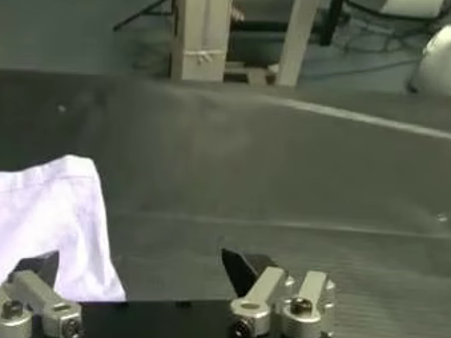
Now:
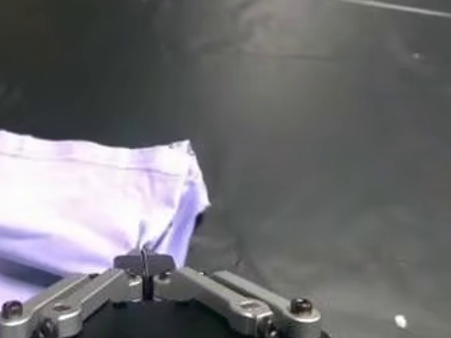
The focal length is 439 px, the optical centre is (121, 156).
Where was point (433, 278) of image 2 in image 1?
out of view
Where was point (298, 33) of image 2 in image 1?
[276, 173]
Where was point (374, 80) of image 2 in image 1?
[396, 270]
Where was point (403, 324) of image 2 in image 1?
out of view
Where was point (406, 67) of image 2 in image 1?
[435, 239]
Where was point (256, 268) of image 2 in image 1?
out of view
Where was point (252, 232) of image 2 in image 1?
out of view
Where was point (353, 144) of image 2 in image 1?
out of view
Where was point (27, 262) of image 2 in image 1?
out of view
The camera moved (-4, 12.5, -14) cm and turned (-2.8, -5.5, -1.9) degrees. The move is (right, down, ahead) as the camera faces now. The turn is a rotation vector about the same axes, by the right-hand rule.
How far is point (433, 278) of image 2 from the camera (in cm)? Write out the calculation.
In image 1: out of view, so can't triangulate
Estimated depth ≈ 24.4 cm
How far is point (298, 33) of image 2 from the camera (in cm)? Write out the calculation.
In image 1: (276, 173)
Lens distortion: small
Corrected for the turn = (276, 173) rotated by (2.8, 5.5, 1.9) degrees = (325, 158)
Disparity in y = 158 - 33 = 125 px
Pixels from centre = 158 - 156 = 2 px
Depth = (focal length * move down - pixels from centre * move ahead) / disparity = (439 * 12.5 - 2 * (-14)) / 125 = (5487.5 - (-28)) / 125 = 5515.5 / 125 = 44.1 cm
